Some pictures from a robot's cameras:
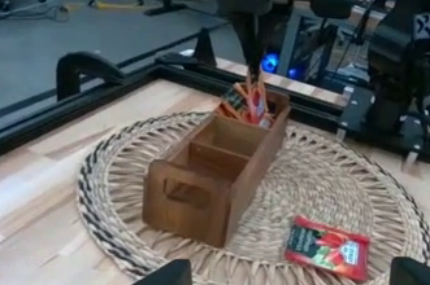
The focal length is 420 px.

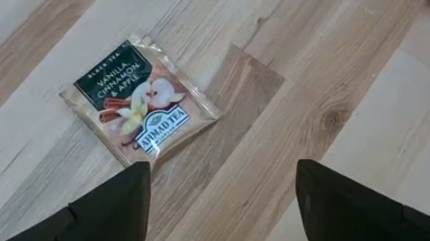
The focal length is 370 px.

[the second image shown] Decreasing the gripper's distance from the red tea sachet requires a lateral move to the left.
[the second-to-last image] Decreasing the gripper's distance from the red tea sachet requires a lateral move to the right.
